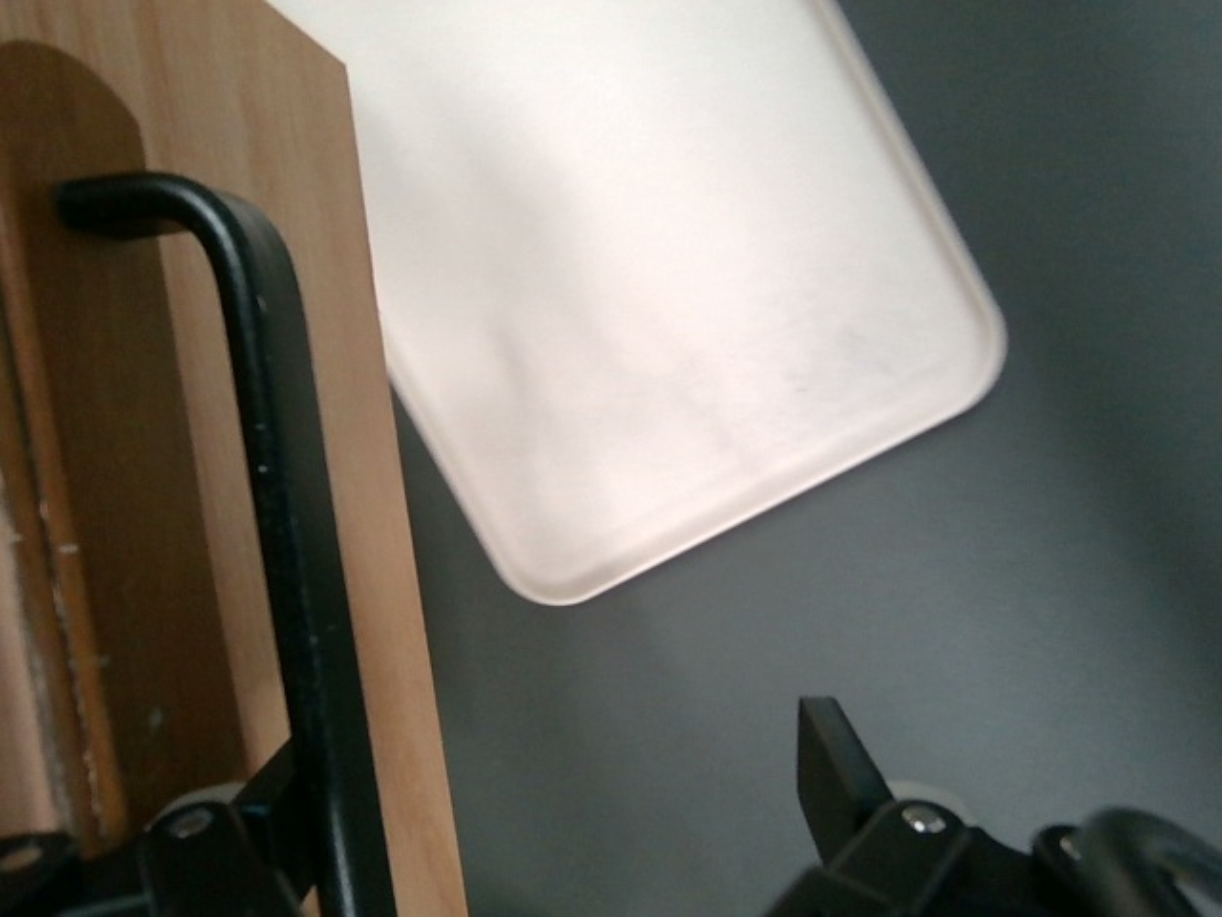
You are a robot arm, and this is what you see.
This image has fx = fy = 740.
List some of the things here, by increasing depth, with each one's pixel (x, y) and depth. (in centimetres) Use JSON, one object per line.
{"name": "wooden box with handle", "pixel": [138, 661], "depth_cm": 11.6}
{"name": "white plastic tray", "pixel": [652, 276], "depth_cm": 36.8}

